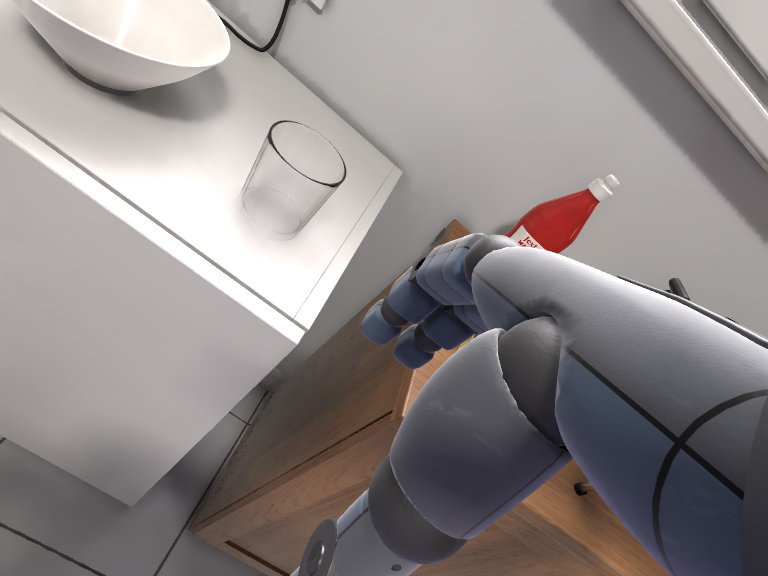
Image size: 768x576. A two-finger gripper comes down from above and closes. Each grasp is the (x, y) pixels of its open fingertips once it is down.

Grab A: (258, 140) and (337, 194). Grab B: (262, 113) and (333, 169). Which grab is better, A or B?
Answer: A

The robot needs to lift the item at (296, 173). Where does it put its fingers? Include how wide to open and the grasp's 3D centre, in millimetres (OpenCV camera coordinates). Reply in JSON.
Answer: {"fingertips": [[253, 145], [334, 201]], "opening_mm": 90, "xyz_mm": [-86, -110, 394]}

